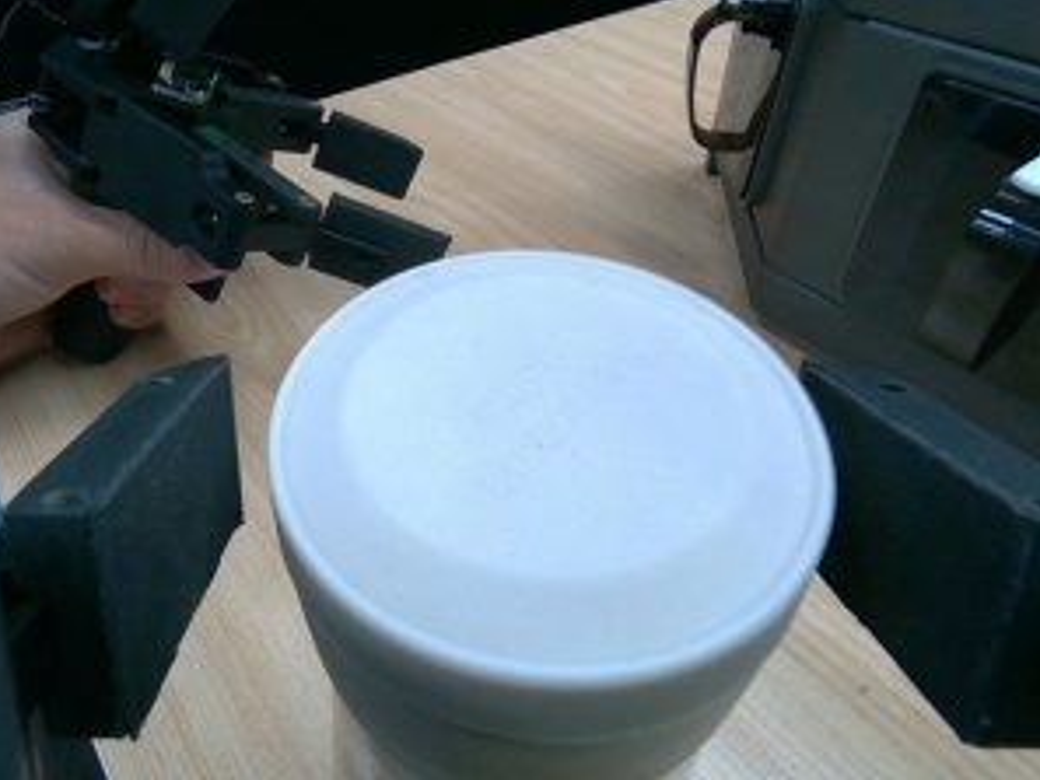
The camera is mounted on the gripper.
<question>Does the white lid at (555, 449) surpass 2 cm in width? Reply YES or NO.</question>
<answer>YES.</answer>
